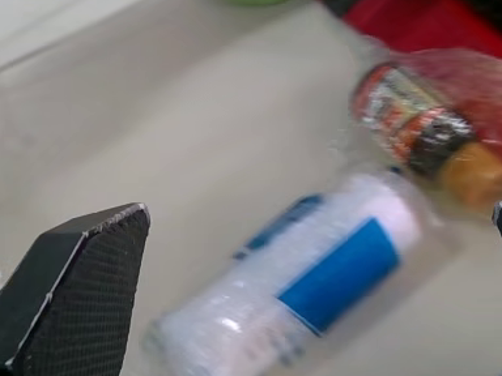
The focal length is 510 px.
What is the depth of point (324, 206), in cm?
18.6
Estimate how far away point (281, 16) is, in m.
0.256
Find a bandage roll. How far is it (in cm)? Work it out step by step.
Position in the image: (298, 291)
Edges: (249, 240), (329, 327)
Size in the image = sqrt((329 - 249)^2 + (327 - 240)^2) = 118 px
Actual size ≈ 4.2 cm
Distance from the camera = focal length * actual size / size in the image = 510 * 4.2 / 118 = 18.2 cm
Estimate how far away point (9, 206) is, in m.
0.228
